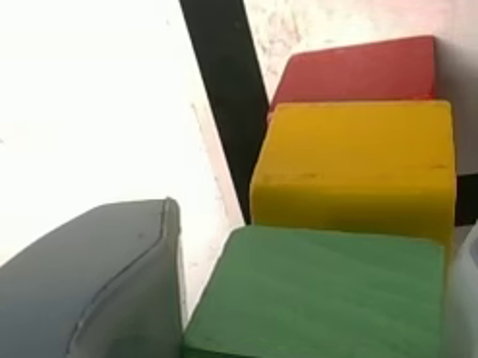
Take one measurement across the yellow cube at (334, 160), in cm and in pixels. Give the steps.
Physical size ≈ 3.9 cm
Endpoints: (262, 150), (456, 177)
Size in pixels = √((456 - 262)² + (177 - 150)²) = 196 px
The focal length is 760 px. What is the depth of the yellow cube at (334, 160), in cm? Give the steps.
Distance = focal length × physical size / size in pixels = 760 × 3.9 / 196 = 15.1 cm
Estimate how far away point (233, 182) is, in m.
0.25
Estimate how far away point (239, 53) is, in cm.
22.1
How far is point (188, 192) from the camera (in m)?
0.26
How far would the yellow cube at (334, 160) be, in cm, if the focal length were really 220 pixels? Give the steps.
Distance = focal length × physical size / size in pixels = 220 × 3.9 / 196 = 4.4 cm
